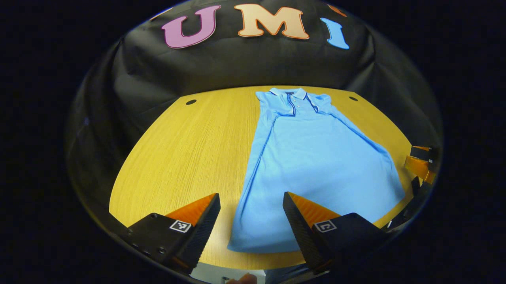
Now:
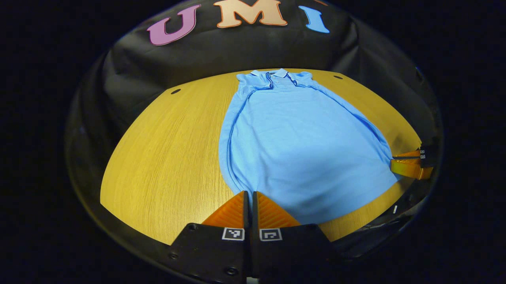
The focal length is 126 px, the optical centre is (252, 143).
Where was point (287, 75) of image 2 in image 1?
[306, 96]
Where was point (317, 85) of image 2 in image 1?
[336, 113]
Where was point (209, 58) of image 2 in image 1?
[227, 69]
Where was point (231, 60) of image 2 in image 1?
[250, 74]
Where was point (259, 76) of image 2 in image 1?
[280, 97]
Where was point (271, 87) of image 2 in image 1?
[294, 114]
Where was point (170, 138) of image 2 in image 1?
[192, 163]
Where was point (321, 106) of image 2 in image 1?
[340, 139]
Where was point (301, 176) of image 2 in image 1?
hidden
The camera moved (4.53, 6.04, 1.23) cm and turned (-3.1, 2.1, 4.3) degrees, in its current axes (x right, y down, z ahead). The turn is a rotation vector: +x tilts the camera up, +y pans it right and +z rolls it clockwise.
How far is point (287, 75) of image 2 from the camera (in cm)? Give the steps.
Match in image 1: (306, 96)
Lens distortion: too large to triangulate
Depth by eye ≈ 43.3 cm
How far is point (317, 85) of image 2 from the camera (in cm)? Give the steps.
Match in image 1: (336, 113)
Lens distortion: too large to triangulate
Depth by eye ≈ 33.2 cm
